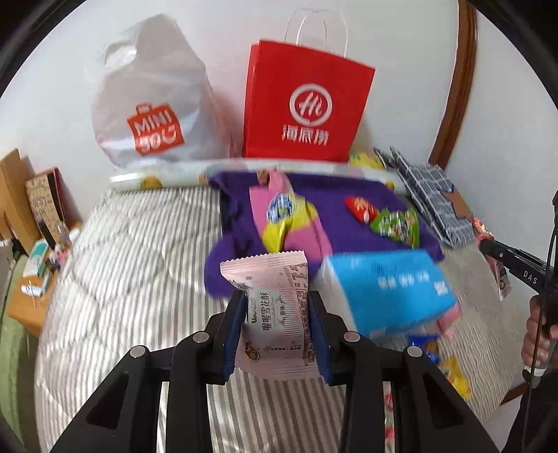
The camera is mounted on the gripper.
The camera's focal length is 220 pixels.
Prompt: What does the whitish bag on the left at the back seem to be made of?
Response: It seems to be made of thin, slightly see-through plastic.

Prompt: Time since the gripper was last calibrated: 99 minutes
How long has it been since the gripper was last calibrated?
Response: 99 minutes

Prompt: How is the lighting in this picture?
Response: Bright and fairly even

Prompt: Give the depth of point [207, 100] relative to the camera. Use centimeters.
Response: roughly 28.5 centimetres

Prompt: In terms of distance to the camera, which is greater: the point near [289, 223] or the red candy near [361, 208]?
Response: the red candy

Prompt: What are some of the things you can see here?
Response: There is a red paper bag, a white plastic bag, a purple open container, a blue container and several colourful packets on a striped cloth.

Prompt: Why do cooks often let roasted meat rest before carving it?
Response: Resting helps the meat hold on to its juices when it is cut.

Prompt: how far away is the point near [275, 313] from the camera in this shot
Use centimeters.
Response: roughly 10.6 centimetres

